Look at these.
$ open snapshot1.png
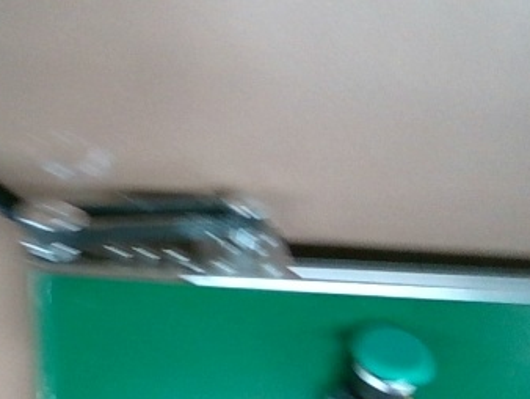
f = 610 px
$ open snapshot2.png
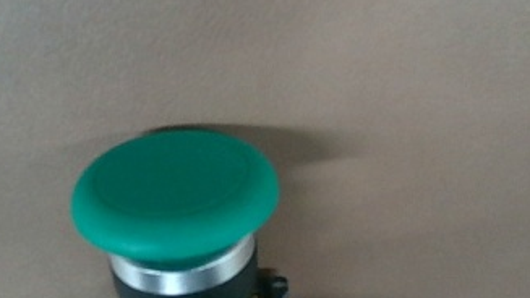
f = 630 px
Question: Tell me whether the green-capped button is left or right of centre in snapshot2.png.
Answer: left

